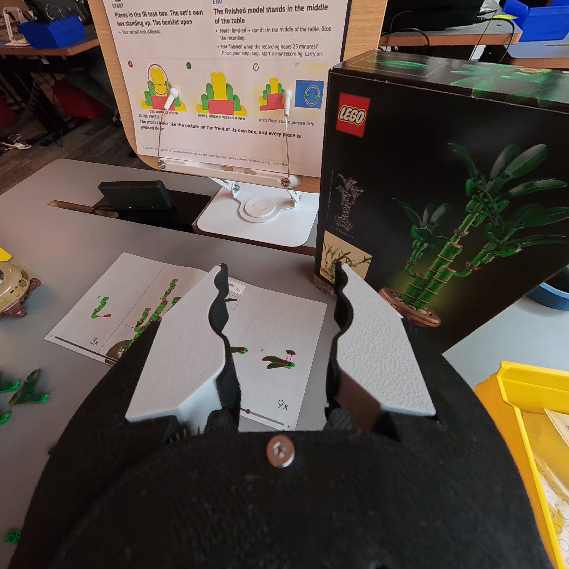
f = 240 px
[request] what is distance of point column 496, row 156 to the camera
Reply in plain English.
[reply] Looking through the camera, point column 496, row 156 is about 14.0 centimeters away.
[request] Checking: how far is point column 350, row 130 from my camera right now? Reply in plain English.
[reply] The z-distance from the camera to point column 350, row 130 is 18.7 centimeters.
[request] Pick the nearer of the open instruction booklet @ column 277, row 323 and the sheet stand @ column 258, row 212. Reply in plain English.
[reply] Checking the open instruction booklet @ column 277, row 323 against the sheet stand @ column 258, row 212, the one with less depth is the open instruction booklet.
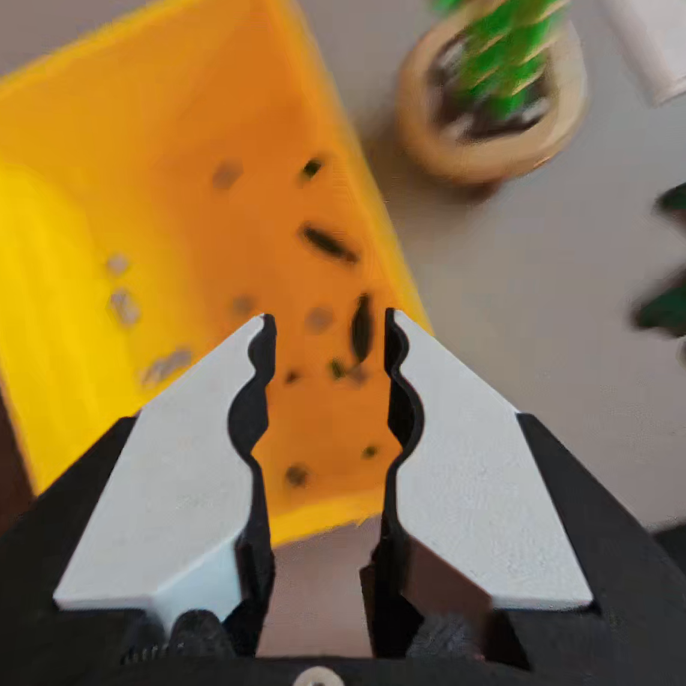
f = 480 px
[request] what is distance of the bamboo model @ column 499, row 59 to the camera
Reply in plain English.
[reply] Looking through the camera, the bamboo model @ column 499, row 59 is about 24.3 centimeters away.
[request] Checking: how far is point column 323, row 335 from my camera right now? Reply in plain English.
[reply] The z-distance from the camera to point column 323, row 335 is 33.2 centimeters.
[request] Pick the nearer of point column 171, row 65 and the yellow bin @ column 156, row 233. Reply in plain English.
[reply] Checking point column 171, row 65 against the yellow bin @ column 156, row 233, the one with less depth is point column 171, row 65.
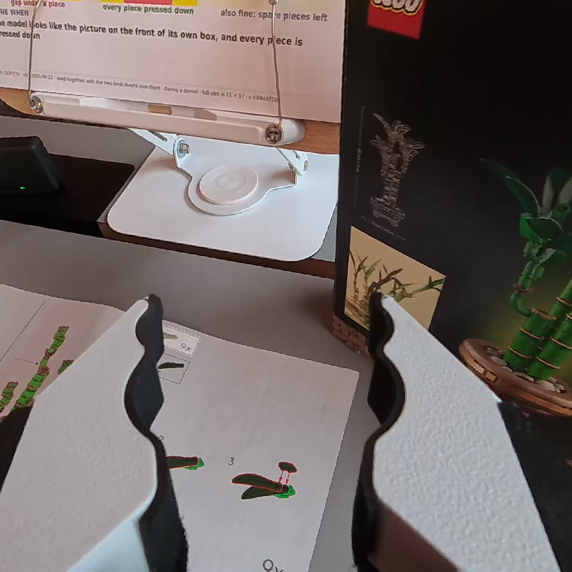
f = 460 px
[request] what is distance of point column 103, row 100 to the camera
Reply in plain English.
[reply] Looking through the camera, point column 103, row 100 is about 35.3 centimeters away.
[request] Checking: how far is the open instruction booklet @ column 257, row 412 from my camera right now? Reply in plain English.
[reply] The z-distance from the camera to the open instruction booklet @ column 257, row 412 is 33.4 centimeters.
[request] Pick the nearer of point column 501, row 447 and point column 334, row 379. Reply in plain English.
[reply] Checking point column 501, row 447 against point column 334, row 379, the one with less depth is point column 501, row 447.
